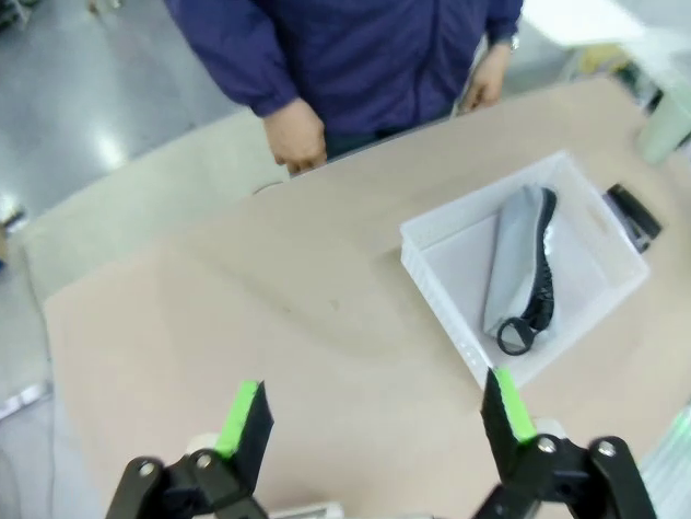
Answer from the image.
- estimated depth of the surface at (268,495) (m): 0.4
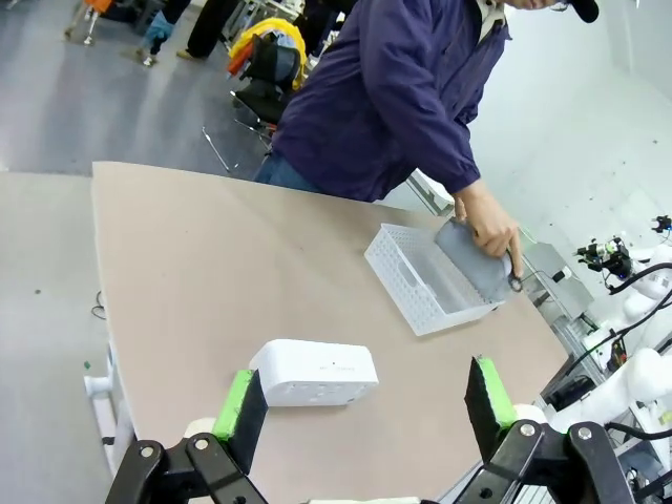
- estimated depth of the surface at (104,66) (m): 2.4
